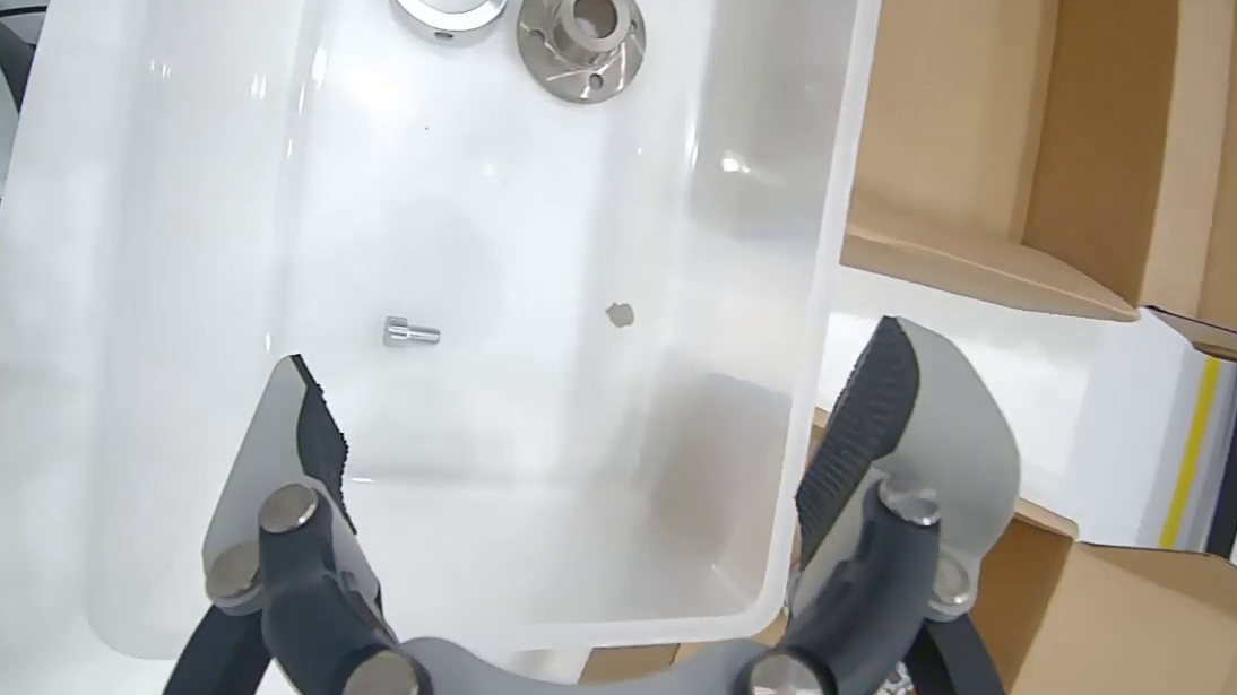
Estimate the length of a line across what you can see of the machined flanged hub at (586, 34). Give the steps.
Actual size ~ 5.7 cm
Edges: (517, 34), (645, 34)
Apparent size = 645 - 517 = 128 px
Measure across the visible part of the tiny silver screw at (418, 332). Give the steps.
Actual size ~ 2.2 cm
Edges: (383, 332), (439, 332)
Apparent size = 439 - 383 = 56 px
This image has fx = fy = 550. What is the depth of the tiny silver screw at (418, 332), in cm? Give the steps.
Depth = focal length * actual size / apparent size = 550 * 2.2 / 56 = 21.6 cm
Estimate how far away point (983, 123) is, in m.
0.32
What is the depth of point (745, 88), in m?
0.22
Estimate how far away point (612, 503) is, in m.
0.25
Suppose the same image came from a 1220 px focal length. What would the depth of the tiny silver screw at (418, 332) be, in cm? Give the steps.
Depth = focal length * actual size / apparent size = 1220 * 2.2 / 56 = 47.9 cm
